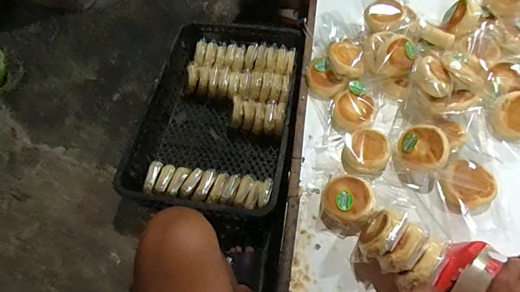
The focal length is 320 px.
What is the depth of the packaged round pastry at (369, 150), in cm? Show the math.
Opposite edges: (341, 153), (390, 153)
Physical size ≈ 10.0 cm
Apparent size = 390 - 341 = 49 px
Depth = focal length · physical size / apparent size = 320 · 10.0 / 49 = 65.3 cm
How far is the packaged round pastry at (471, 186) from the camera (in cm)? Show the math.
Opposite edges: (439, 186), (497, 186)
Physical size ≈ 10.9 cm
Apparent size = 497 - 439 = 58 px
Depth = focal length · physical size / apparent size = 320 · 10.9 / 58 = 60.1 cm
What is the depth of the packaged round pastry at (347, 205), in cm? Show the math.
Opposite edges: (347, 174), (347, 236)
Physical size ≈ 11.6 cm
Apparent size = 236 - 174 = 62 px
Depth = focal length · physical size / apparent size = 320 · 11.6 / 62 = 59.9 cm
